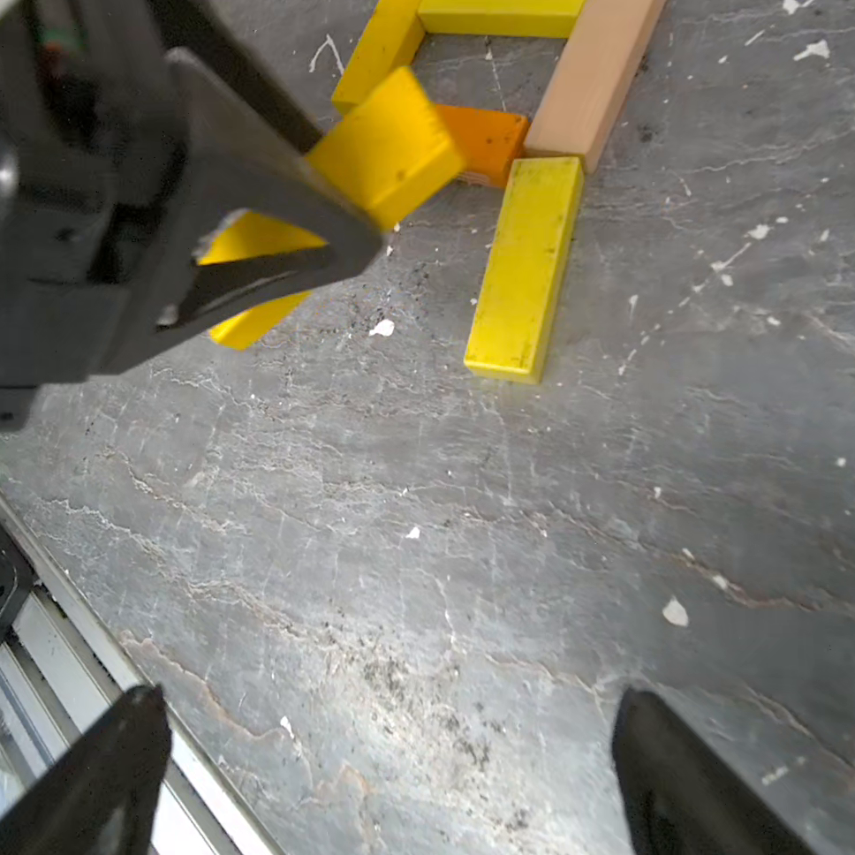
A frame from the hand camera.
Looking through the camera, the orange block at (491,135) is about 270 mm away.
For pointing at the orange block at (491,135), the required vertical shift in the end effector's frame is up.
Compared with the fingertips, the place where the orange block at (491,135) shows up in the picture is higher.
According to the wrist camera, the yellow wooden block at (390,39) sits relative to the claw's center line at 97 mm up.
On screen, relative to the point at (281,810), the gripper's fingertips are higher.
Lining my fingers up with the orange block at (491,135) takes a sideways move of 40 mm right.
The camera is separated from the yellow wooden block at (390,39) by 318 mm.
